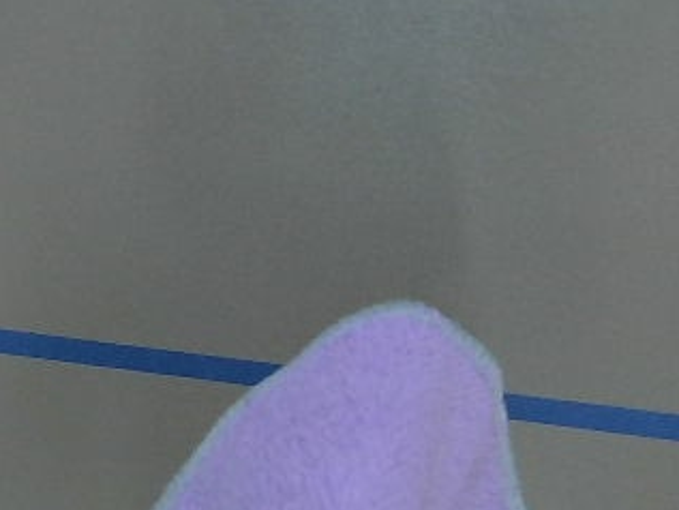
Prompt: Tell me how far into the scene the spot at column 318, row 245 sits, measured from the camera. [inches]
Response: 15.8

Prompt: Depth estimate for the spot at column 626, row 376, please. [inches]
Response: 15.5

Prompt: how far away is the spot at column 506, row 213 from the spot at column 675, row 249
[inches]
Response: 2.6

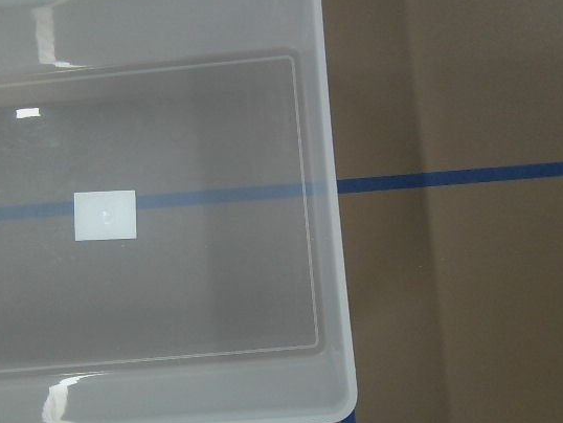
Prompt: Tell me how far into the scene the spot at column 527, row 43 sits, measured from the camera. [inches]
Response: 13.6

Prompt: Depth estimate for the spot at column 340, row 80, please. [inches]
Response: 13.8

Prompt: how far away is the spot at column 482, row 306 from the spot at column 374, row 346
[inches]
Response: 3.2

